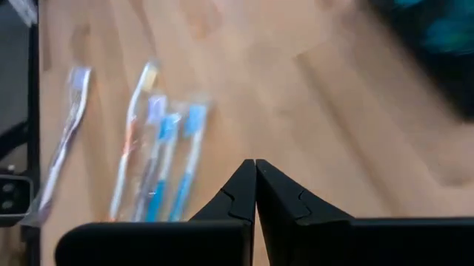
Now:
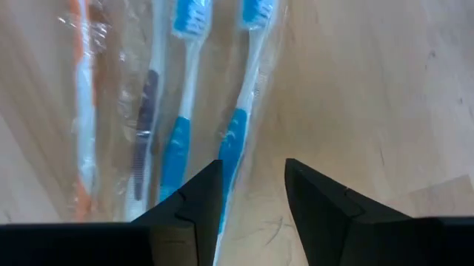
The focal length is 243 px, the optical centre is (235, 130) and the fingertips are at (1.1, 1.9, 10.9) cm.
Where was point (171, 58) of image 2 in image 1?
[159, 151]
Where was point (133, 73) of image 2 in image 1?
[142, 160]
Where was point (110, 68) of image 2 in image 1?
[134, 159]
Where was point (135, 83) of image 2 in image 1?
[142, 166]
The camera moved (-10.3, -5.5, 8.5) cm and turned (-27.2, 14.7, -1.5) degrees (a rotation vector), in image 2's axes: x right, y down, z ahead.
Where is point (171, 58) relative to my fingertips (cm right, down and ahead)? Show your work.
In image 1: (159, 151)
Lens distortion: small
With the camera's turn undone = (159, 151) rotated by (27.2, -14.7, 1.5) degrees = (72, 21)
Shift in x = 72 - 171 = -99 px
Pixels from centre = 72 - 235 = -163 px
Depth = (focal length * move right - pixels from centre * move ahead) / shift = (243 * (-10.3) - (-163) * 8.5) / (-99) = (-2502.9 - (-1385.5)) / (-99) = -1117.4 / (-99) = 11.3 cm
Right of the camera = (x - centre x) * depth / focal length = (171 - 235) * 11.3 / 243 = -3.0 cm
Down from the camera = (y - centre y) * depth / focal length = (58 - 130) * 11.3 / 243 = -3.3 cm
Offset = (right, down, depth) - fingertips = (-3.0, -3.3, 11.3) - (1.1, 1.9, 10.9) = (-4.1, -5.2, 0.4) cm
Between the fingers? no
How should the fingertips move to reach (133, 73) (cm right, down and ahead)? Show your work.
In image 1: (142, 160)
Lens distortion: small
With the camera's turn undone = (142, 160) rotated by (27.2, -14.7, 1.5) degrees = (51, 31)
Shift in x = 51 - 133 = -82 px
Pixels from centre = 51 - 235 = -184 px
Depth = (focal length * move right - pixels from centre * move ahead) / shift = (243 * (-10.3) - (-184) * 8.5) / (-82) = (-2502.9 - (-1564)) / (-82) = -938.9 / (-82) = 11.4 cm
Right of the camera = (x - centre x) * depth / focal length = (133 - 235) * 11.4 / 243 = -4.8 cm
Down from the camera = (y - centre y) * depth / focal length = (73 - 130) * 11.4 / 243 = -2.7 cm
Offset = (right, down, depth) - fingertips = (-4.8, -2.7, 11.4) - (1.1, 1.9, 10.9) = (-5.9, -4.6, 0.5) cm
Between the fingers? no
